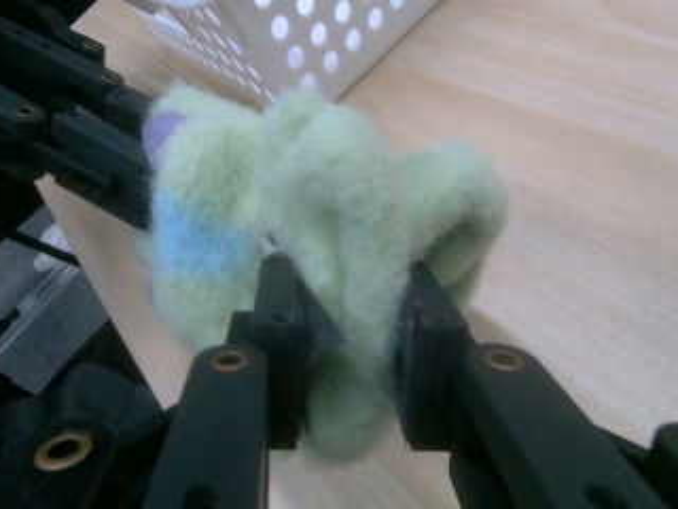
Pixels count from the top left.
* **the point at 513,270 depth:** 16cm
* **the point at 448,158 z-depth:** 9cm
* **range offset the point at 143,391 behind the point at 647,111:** 12cm
